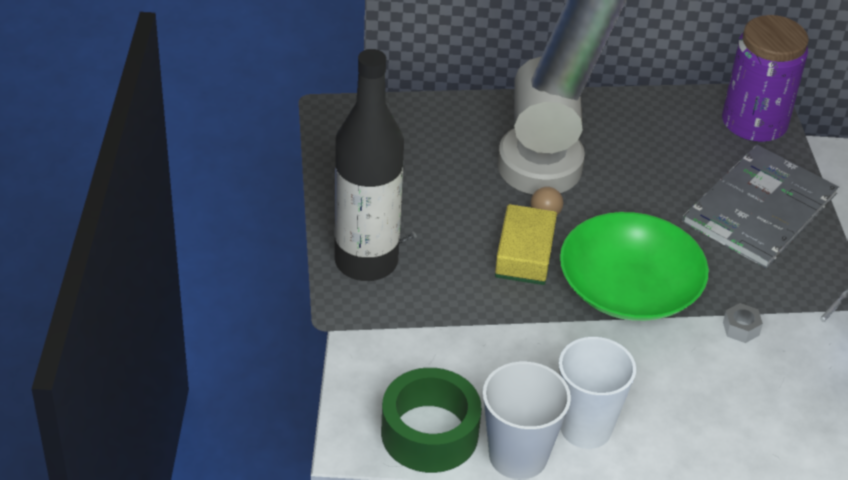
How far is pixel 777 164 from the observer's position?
204.9 centimetres

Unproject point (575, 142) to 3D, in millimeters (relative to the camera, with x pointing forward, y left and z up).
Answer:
(1950, -183, 118)

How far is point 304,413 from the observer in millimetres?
2527

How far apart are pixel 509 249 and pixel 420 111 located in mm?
308

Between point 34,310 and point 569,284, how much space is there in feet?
3.65

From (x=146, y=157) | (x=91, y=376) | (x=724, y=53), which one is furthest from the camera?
(x=724, y=53)

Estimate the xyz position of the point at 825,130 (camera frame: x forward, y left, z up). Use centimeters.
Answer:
(254.8, -63.4, 17.3)

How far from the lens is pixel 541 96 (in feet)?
6.29

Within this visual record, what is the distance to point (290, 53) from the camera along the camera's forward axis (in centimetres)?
317.0

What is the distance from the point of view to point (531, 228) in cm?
191.1

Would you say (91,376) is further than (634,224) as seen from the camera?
No

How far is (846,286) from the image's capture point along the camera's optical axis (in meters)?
1.92

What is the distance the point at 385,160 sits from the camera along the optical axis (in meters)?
1.76

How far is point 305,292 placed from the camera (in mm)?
2712

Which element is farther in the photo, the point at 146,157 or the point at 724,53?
the point at 724,53

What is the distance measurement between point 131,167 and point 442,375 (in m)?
0.49

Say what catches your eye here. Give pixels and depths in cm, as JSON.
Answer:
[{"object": "book", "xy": [760, 205], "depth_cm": 199.3}, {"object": "cup", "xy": [526, 406], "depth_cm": 170.8}]

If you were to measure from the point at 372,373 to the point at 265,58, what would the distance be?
1.48 meters
